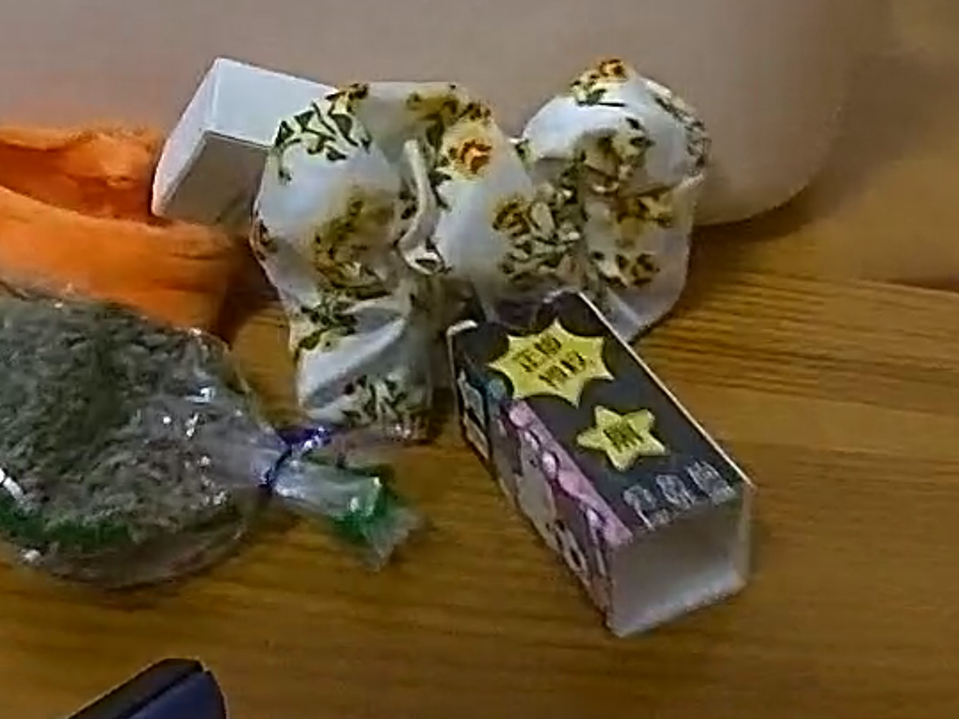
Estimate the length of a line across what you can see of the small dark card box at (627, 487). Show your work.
Actual size ≈ 5.5 cm
Edge pixels: (495, 317), (715, 601)
Size in pixels = √((715 − 495)² + (601 − 317)²) = 359 px
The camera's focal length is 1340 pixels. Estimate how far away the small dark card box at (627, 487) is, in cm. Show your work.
Depth = focal length × actual size / size in pixels = 1340 × 5.5 / 359 = 20.5 cm
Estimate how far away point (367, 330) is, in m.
0.20
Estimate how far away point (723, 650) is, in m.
0.19
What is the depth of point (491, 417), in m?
0.20
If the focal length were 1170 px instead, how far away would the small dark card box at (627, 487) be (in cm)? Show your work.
Depth = focal length × actual size / size in pixels = 1170 × 5.5 / 359 = 17.9 cm
